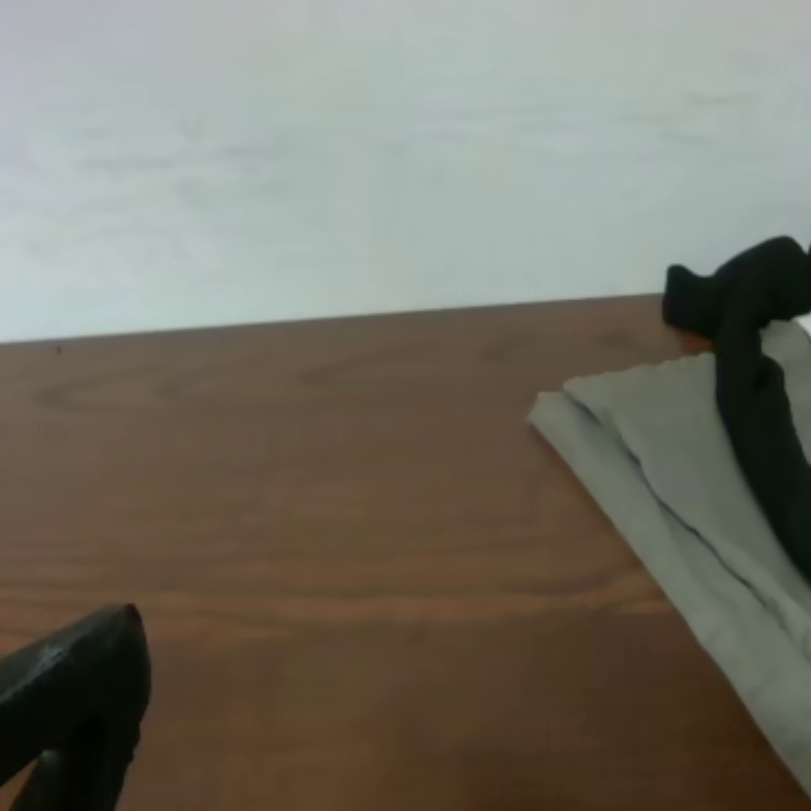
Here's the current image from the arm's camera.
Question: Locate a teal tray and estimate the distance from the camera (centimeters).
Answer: I can't find the teal tray in this picture.

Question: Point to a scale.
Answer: I don't see any scale in this image.

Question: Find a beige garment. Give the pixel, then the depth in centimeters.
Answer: <694, 496>, 36.1 cm

